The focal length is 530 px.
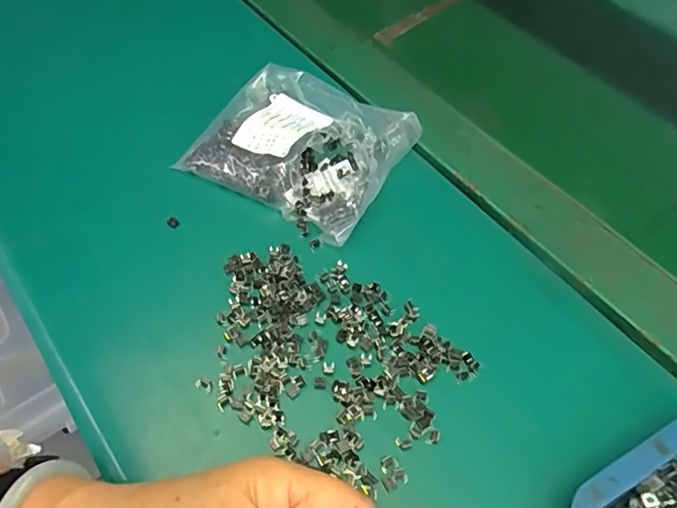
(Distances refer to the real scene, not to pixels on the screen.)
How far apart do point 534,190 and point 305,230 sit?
175mm

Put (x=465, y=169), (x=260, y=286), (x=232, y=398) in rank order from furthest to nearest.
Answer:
(x=465, y=169)
(x=260, y=286)
(x=232, y=398)

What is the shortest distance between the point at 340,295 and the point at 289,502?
151 mm

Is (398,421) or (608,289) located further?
(608,289)

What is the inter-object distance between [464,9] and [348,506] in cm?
47.6

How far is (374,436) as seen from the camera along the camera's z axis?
29.7 cm

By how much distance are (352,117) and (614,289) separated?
0.213 meters

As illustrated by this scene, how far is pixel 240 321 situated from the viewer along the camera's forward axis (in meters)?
0.326

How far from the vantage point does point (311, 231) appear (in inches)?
14.63

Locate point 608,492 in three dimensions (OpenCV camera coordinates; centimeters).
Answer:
(13.3, 11.8, 27.3)

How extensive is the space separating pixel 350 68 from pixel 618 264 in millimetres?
274

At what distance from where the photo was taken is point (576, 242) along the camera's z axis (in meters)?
0.378

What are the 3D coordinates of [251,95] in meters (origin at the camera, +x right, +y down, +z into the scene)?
(-0.070, -0.128, 0.422)

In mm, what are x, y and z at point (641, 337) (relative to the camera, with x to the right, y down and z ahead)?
(190, 52, 349)

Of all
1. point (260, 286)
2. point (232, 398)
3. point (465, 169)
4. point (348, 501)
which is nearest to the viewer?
point (348, 501)

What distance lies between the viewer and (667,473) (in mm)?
293

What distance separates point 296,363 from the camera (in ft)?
1.035

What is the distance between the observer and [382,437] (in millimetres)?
298

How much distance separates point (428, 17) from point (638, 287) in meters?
0.329

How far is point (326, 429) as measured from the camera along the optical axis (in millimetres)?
296

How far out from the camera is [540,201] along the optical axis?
40.1 centimetres

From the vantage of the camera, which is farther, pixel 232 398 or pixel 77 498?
pixel 232 398
